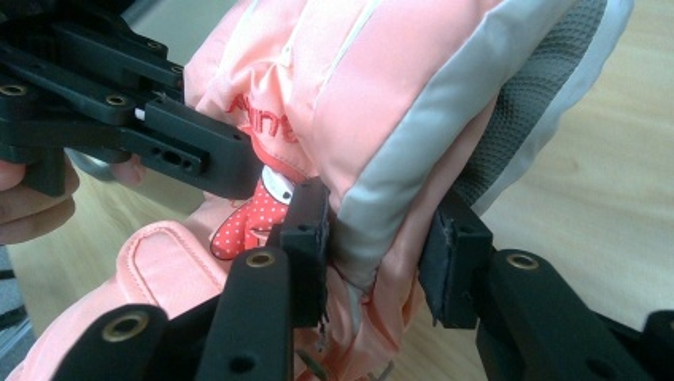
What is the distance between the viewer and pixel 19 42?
119 millimetres

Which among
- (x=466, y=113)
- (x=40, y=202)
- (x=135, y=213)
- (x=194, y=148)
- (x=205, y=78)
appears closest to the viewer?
(x=466, y=113)

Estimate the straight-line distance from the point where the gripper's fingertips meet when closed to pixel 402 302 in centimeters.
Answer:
3.1

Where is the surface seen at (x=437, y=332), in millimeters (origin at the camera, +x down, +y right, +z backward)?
(81, 59, -197)

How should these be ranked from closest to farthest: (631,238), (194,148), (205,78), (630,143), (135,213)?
(194,148) → (205,78) → (631,238) → (630,143) → (135,213)

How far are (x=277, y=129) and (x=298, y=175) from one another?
0.044ft

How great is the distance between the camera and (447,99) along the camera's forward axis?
0.065 m

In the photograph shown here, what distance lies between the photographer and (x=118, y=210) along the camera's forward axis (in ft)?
1.138

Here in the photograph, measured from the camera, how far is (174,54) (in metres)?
0.364

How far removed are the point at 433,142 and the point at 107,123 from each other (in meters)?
0.089

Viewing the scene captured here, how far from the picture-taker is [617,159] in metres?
0.210

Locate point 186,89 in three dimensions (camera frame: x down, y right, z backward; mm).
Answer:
(-39, -56, -130)

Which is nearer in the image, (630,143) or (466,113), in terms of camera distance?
(466,113)

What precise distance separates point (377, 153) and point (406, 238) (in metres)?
0.026

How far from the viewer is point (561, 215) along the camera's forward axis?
205 mm

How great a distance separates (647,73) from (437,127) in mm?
258

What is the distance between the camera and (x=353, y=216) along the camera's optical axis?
81 millimetres

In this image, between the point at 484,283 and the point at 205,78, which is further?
the point at 205,78

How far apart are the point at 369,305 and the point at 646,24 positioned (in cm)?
30.6

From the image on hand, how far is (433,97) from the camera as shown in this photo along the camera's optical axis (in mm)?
65

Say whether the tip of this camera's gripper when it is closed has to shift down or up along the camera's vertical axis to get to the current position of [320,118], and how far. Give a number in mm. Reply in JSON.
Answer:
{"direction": "up", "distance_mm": 25}

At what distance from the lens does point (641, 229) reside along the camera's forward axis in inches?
7.39

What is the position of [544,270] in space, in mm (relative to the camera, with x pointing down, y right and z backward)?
(16, 41, -67)

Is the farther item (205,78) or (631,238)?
(631,238)

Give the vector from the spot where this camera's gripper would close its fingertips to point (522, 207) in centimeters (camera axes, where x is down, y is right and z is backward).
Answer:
(0.2, 10.8, -10.3)

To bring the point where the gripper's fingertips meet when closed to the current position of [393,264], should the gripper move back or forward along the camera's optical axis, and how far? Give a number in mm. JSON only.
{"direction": "back", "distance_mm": 25}
